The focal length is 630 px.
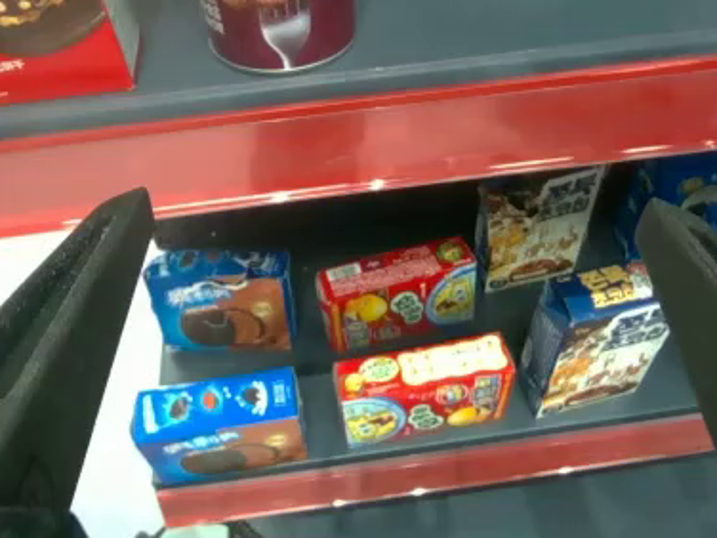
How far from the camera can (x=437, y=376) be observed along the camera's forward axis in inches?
18.69

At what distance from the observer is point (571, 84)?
0.241 meters

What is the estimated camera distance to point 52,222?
0.246 metres

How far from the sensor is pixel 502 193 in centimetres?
51.9

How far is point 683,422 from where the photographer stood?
55.0cm

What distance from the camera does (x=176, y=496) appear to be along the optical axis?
50.6 cm

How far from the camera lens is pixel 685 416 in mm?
548

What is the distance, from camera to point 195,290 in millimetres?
529
